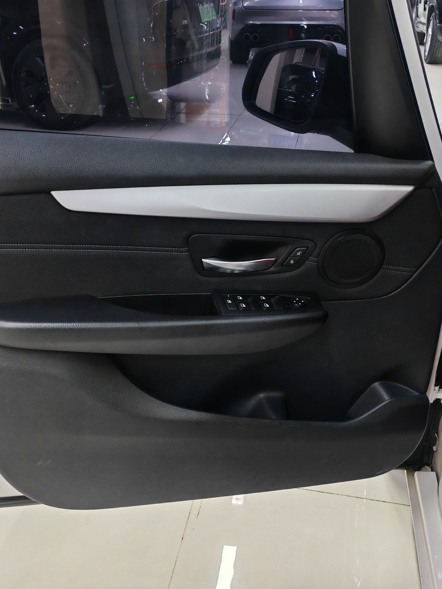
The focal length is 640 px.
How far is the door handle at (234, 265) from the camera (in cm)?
98.8
